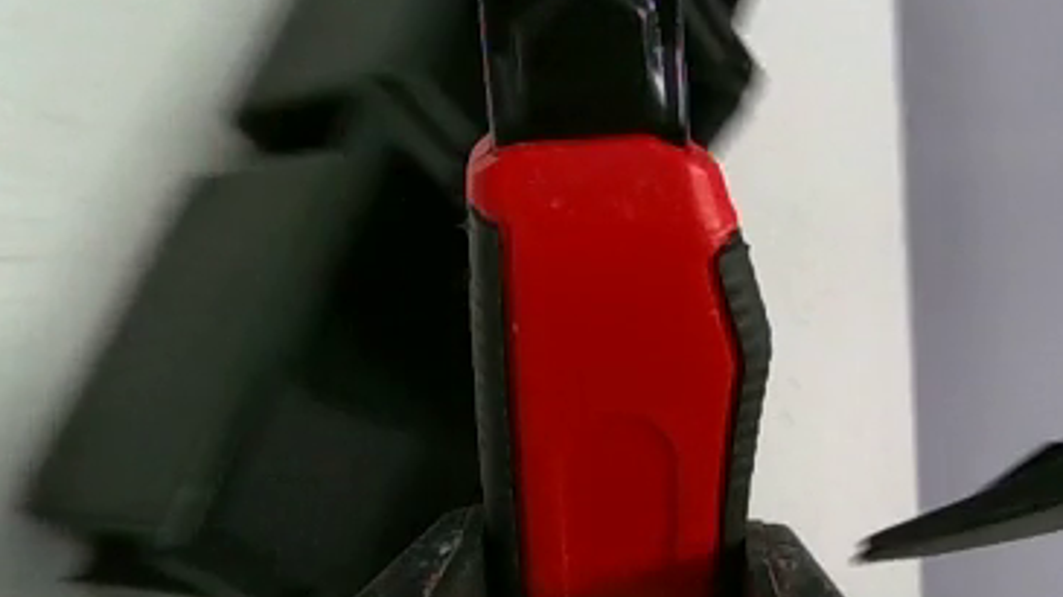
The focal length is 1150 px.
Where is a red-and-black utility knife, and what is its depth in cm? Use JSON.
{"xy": [615, 307], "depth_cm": 11.6}
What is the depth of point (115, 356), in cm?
27.9
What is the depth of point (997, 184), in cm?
79.8
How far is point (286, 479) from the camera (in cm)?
33.7
